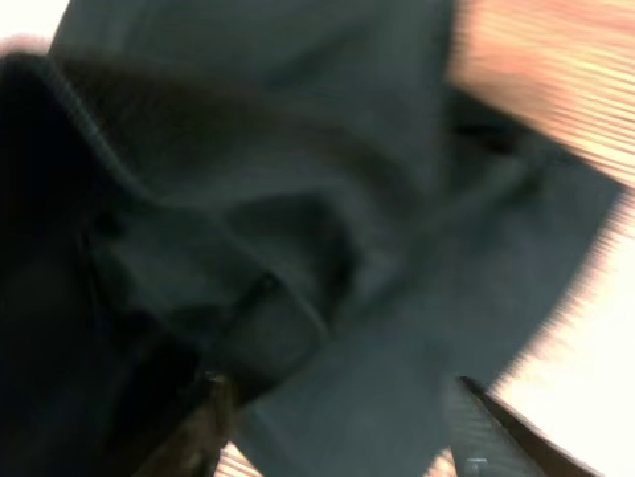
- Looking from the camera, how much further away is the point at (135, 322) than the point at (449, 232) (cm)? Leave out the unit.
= 3.2
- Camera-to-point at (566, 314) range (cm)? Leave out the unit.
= 17.9
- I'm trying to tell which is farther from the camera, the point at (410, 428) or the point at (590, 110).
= point at (410, 428)
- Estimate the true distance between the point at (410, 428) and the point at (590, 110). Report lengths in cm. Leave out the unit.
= 15.8
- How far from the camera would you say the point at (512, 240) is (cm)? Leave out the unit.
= 17.9
